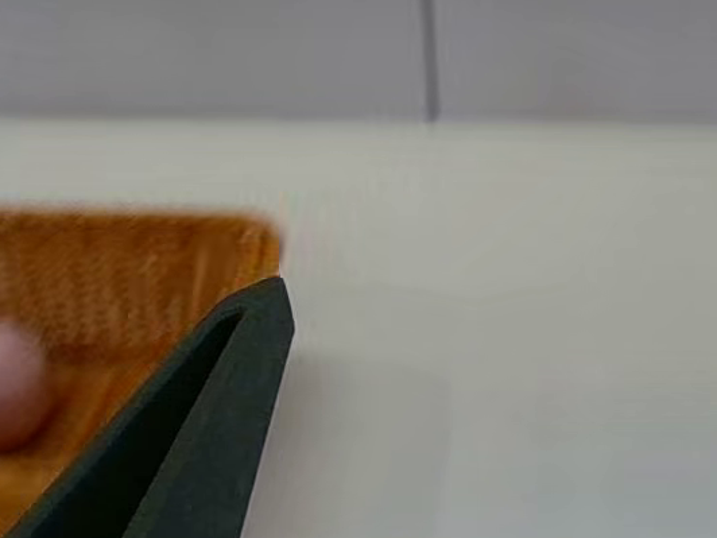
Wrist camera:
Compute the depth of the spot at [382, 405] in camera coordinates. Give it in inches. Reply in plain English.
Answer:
The spot at [382, 405] has a depth from the camera of 17.0 inches.
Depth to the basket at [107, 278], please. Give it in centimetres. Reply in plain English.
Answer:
Looking through the camera, the basket at [107, 278] is about 46.5 centimetres away.
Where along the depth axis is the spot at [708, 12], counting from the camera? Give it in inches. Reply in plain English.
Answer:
The camera is separated from the spot at [708, 12] by 24.3 inches.
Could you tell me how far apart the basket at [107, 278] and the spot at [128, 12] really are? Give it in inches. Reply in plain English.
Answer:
The real-world distance between the basket at [107, 278] and the spot at [128, 12] is approximately 12.6 inches.
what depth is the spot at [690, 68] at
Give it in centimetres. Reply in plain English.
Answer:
From where the picture was taken, the spot at [690, 68] is about 64.3 centimetres away.
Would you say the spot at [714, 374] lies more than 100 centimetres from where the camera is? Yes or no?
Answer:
No.
